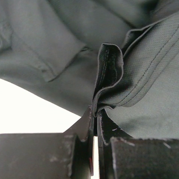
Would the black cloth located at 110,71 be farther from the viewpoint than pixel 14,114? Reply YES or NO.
NO

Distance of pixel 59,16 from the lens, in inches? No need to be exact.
6

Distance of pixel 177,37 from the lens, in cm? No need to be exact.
12

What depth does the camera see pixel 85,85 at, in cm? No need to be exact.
18

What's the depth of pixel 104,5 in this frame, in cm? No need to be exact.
14

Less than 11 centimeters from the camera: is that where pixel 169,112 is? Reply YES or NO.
NO

